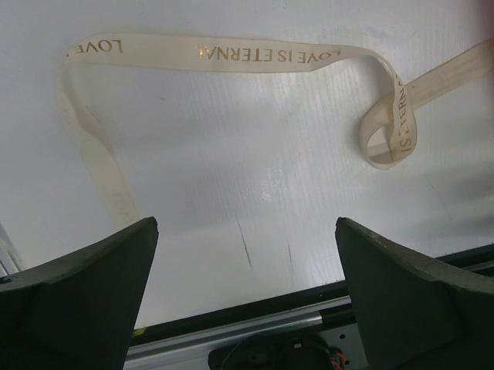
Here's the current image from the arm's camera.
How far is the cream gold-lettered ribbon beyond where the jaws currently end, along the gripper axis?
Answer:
Roughly 5.7 inches
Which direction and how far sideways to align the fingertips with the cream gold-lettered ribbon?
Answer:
Left by 2.0 inches
